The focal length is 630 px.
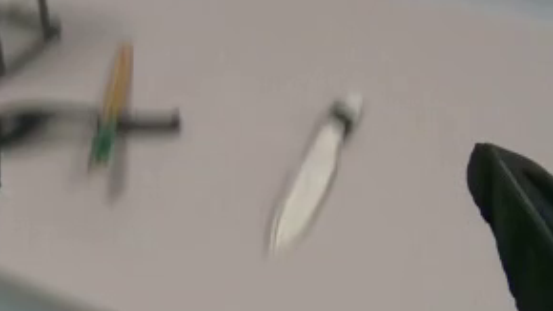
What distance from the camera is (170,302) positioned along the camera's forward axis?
39.4 cm

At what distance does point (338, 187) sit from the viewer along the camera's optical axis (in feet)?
1.763

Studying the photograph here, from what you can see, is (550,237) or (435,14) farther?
(435,14)

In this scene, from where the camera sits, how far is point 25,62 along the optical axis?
60.3 cm

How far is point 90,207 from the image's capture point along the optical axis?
1.482 ft

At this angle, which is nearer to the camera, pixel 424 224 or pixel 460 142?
pixel 424 224

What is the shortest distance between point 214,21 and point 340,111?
8.93 inches

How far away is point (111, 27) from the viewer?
2.340 ft

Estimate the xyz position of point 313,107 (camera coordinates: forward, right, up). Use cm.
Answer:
(64.3, 3.5, 4.7)

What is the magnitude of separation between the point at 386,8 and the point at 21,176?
52.3cm

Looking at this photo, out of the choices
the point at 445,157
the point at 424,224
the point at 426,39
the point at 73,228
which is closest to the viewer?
the point at 73,228

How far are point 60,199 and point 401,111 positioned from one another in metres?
0.373

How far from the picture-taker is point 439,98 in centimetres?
69.3

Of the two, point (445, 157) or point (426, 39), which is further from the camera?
point (426, 39)

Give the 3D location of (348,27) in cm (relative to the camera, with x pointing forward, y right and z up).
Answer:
(77.1, 8.2, 15.1)

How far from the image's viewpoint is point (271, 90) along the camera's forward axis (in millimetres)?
657

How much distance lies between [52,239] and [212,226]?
117mm

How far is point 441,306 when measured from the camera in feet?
1.467

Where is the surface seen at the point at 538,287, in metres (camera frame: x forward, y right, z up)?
(0.106, 0.042, -0.021)

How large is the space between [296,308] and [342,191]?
146mm

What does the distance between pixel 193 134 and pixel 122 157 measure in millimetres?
75

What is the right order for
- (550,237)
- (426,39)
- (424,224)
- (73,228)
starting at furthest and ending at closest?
(426,39) > (424,224) > (73,228) > (550,237)

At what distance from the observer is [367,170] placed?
1.866 feet
